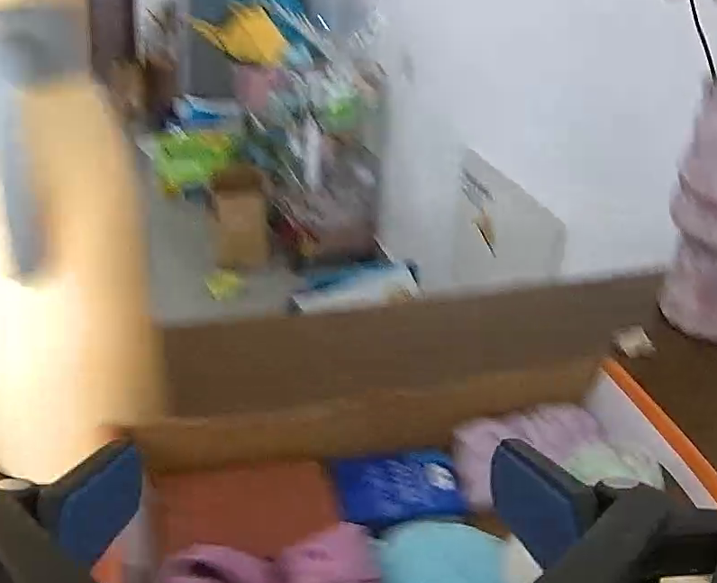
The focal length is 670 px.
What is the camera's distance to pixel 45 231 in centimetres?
31.0

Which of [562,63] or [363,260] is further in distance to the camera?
[363,260]

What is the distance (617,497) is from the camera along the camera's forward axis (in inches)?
3.92

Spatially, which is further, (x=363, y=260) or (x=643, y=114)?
(x=363, y=260)

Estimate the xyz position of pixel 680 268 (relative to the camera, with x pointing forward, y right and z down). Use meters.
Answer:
(0.592, 0.308, -0.021)

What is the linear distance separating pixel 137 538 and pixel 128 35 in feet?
14.115

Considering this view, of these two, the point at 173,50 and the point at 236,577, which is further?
the point at 173,50

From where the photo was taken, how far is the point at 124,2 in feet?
12.675

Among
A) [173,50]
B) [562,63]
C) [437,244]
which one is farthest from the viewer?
[173,50]

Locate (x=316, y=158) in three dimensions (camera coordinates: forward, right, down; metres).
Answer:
(2.007, -0.125, -0.402)

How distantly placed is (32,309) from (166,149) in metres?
2.334

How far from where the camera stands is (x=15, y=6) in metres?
0.269

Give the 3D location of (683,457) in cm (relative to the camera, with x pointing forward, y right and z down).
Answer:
(35.4, 19.1, 9.7)

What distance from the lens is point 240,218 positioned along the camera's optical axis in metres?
2.043

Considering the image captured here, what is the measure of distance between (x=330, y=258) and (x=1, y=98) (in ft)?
6.325

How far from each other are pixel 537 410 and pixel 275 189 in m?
1.889

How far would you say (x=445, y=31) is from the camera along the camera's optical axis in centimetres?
155.3

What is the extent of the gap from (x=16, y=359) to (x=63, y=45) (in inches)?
6.80

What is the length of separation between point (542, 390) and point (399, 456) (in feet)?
0.332

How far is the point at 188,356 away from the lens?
51.5cm

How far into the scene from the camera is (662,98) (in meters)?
0.915

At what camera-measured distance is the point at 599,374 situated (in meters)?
0.428

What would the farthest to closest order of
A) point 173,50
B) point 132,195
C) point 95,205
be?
1. point 173,50
2. point 132,195
3. point 95,205
